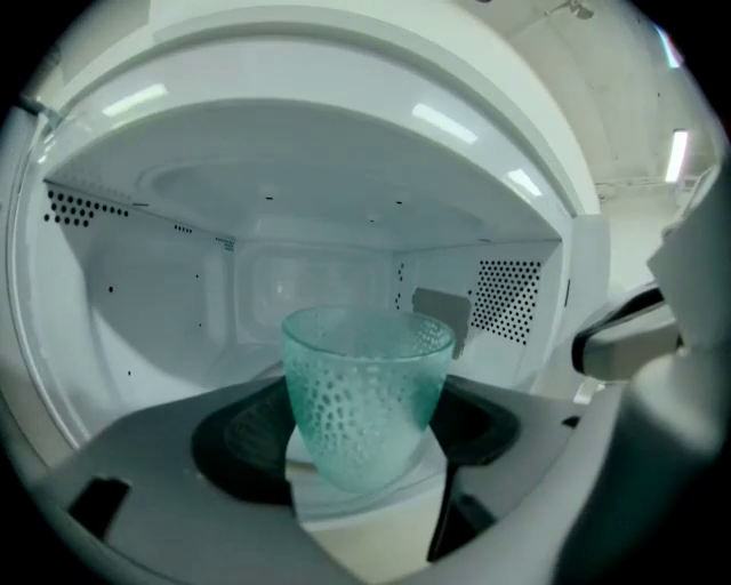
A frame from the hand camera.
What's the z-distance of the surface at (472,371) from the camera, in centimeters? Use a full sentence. Along the camera's viewing axis, the surface at (472,371) is 14.4 cm out.
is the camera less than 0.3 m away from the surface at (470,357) Yes.
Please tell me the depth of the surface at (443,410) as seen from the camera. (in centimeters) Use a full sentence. The depth of the surface at (443,410) is 6.5 cm.
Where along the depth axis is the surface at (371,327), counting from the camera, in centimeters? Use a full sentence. In this image, the depth of the surface at (371,327) is roughly 10.0 cm.
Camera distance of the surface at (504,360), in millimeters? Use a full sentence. The distance between the lens and the surface at (504,360) is 117 mm.
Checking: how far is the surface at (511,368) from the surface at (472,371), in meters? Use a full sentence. distance from the surface at (511,368) to the surface at (472,371) is roughly 0.041 m
